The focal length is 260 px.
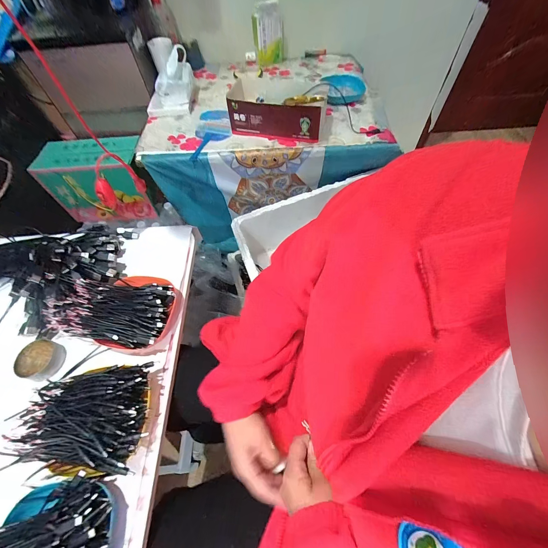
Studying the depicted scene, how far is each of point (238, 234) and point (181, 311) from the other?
324 millimetres

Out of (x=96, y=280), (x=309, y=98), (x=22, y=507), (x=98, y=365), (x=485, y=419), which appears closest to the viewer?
(x=485, y=419)

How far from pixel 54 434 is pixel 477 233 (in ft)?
1.69

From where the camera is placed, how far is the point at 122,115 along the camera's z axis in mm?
874

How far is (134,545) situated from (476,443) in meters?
0.41

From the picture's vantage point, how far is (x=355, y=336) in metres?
0.24

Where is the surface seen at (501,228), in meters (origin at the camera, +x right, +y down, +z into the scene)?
(0.137, -0.027, 0.158)

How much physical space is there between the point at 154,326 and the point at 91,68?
0.81 m

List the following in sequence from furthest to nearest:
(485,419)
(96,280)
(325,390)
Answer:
(96,280) → (325,390) → (485,419)

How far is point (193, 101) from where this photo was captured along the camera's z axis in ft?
2.80

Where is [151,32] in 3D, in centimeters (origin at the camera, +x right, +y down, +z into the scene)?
(-39.3, -77.6, 84.4)

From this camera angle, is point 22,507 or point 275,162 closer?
point 22,507

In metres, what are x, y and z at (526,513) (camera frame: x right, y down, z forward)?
(0.129, 0.123, 0.134)

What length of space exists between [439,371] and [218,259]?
797 mm

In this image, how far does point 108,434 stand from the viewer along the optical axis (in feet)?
1.11

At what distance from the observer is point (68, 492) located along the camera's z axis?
32.7 cm

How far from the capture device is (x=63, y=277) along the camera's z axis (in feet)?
1.53

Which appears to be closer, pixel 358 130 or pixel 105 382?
pixel 105 382

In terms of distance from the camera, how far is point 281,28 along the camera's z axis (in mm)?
797

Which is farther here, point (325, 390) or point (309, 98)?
point (309, 98)

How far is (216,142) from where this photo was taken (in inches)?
28.87

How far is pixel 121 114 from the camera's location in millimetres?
872

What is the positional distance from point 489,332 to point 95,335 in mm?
504
